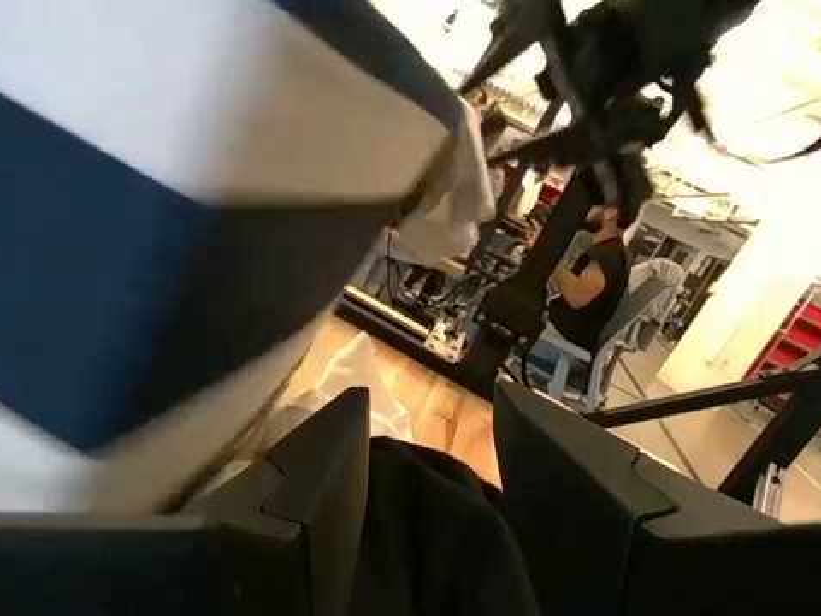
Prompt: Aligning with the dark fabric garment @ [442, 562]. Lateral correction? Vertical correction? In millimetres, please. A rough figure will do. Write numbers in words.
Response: Right fifteen millimetres / down one hundred three millimetres

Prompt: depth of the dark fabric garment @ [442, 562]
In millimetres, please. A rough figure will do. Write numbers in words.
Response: Two hundred seven millimetres

